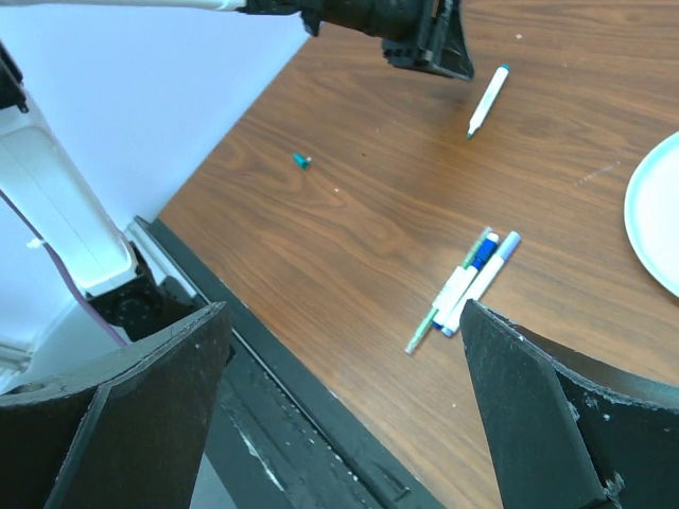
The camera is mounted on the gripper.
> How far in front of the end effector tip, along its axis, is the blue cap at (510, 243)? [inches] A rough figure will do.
8 inches
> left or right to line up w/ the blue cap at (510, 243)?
right
